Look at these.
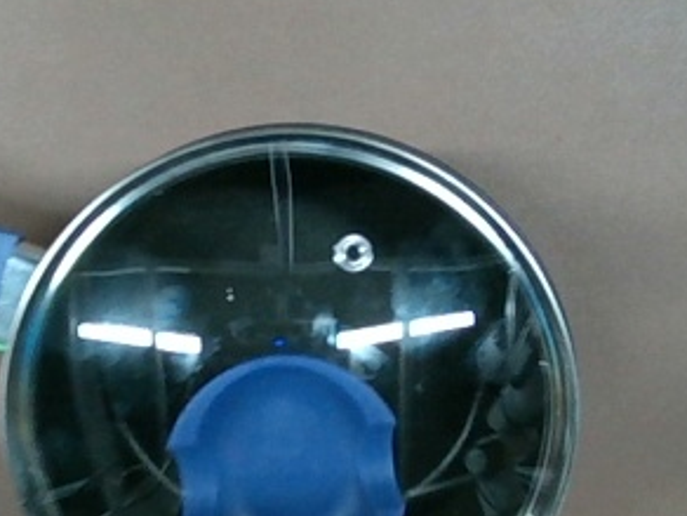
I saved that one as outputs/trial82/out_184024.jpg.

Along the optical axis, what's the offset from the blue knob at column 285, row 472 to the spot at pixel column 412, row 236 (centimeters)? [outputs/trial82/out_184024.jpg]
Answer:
roughly 6.2 cm
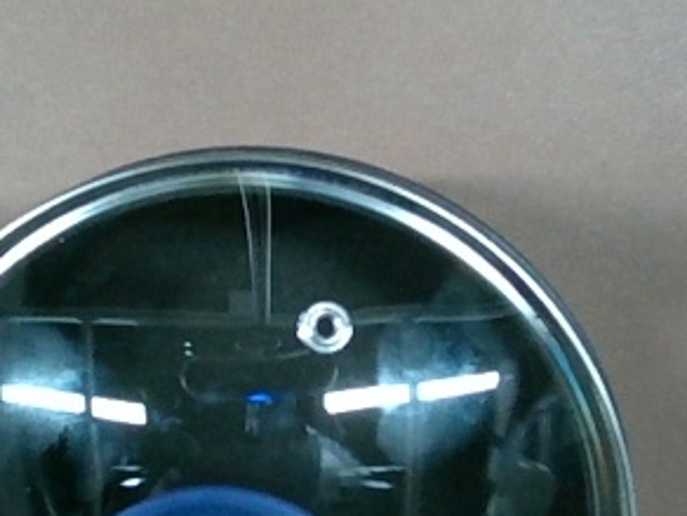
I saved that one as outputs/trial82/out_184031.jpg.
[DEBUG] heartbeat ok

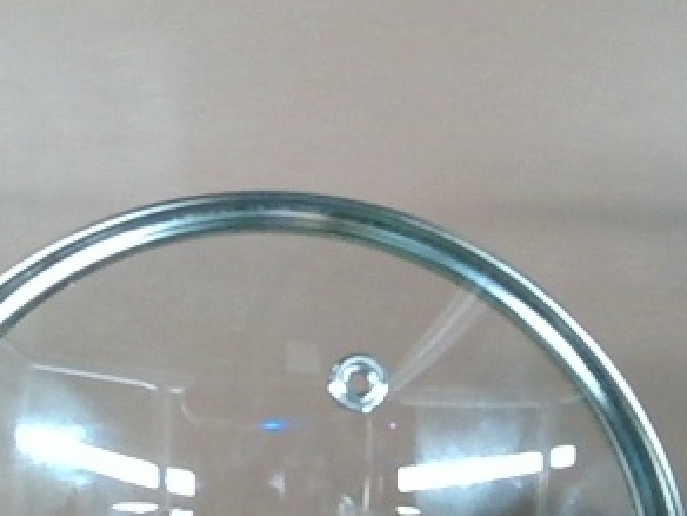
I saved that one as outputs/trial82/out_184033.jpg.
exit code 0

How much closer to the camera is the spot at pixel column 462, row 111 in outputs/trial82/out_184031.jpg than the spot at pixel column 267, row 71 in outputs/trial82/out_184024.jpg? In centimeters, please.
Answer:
6.9 cm
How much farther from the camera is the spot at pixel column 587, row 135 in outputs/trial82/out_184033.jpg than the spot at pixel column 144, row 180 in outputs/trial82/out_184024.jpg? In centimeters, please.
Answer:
14.0 cm
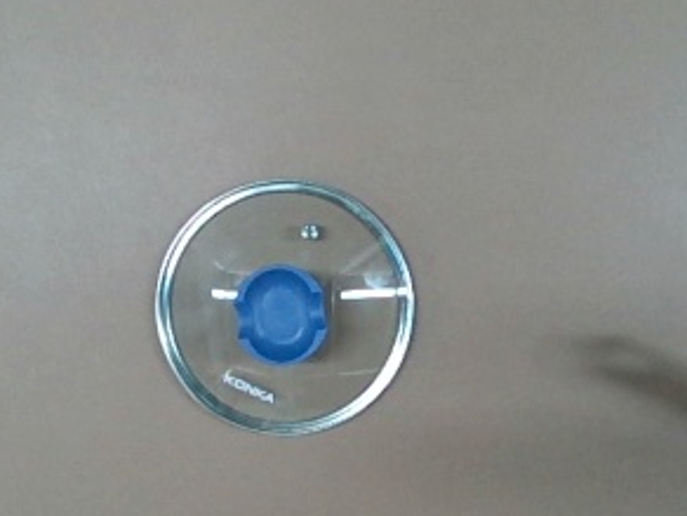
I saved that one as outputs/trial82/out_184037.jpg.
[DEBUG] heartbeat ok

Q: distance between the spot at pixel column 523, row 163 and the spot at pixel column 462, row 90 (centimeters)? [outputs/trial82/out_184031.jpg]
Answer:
roughly 2.8 cm
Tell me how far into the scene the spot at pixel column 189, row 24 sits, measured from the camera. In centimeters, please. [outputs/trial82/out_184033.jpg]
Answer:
roughly 39.9 cm
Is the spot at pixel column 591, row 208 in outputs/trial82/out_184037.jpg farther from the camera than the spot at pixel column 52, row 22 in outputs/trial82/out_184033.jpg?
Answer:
yes
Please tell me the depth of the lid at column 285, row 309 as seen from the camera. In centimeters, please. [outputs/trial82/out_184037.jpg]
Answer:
roughly 55.8 cm
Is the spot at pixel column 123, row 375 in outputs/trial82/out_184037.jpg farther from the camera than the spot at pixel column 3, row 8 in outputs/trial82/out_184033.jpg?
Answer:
yes
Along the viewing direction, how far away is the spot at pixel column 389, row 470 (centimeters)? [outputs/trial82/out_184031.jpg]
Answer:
roughly 21.0 cm
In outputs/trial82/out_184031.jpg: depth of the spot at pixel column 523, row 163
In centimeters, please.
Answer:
roughly 27.6 cm
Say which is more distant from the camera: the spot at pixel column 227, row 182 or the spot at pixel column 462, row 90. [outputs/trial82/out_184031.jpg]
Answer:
the spot at pixel column 462, row 90
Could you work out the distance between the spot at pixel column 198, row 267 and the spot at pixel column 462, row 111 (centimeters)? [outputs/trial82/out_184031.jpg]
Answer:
roughly 10.8 cm
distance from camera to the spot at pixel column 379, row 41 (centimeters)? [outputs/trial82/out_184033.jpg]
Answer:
roughly 39.9 cm
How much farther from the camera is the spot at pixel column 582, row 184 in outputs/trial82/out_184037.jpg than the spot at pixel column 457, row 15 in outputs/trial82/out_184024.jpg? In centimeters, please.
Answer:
27.9 cm
